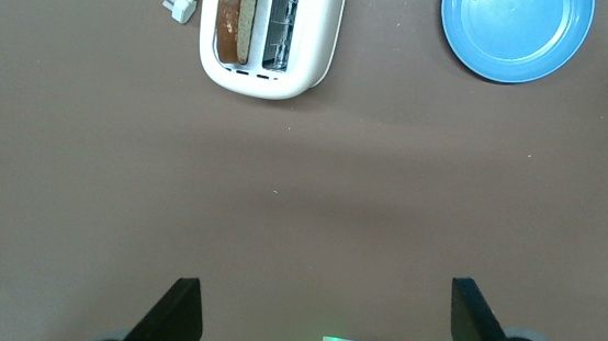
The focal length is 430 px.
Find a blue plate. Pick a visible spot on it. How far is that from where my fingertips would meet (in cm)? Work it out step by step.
Where the fingertips would meet: pixel (328, 287), depth ≈ 16.4 cm
Blue plate: pixel (518, 1), depth ≈ 56.8 cm
Forward = object depth - fingertip depth = 56.8 - 16.4 = 40.4 cm
Right of the fingertips ≈ 23.0 cm
Down from the fingertips ≈ -23.0 cm
Straight-line distance = √(forward² + right² + down²) = √(40.4² + 23.0² + (-23.0)²) = 51.9 cm
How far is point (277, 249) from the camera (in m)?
0.663
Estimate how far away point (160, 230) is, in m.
0.663
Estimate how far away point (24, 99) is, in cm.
62.5
